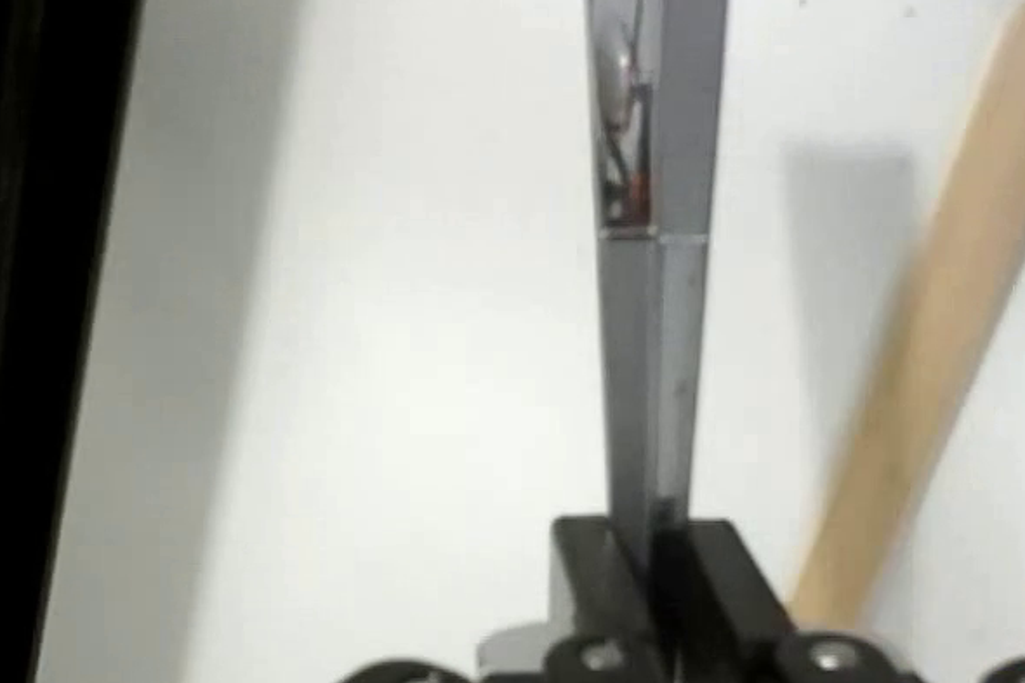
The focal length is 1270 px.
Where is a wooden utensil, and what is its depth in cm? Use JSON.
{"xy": [949, 291], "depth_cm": 20.9}
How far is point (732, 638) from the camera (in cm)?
13.9
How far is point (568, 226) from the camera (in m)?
0.203
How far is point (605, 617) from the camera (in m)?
0.138
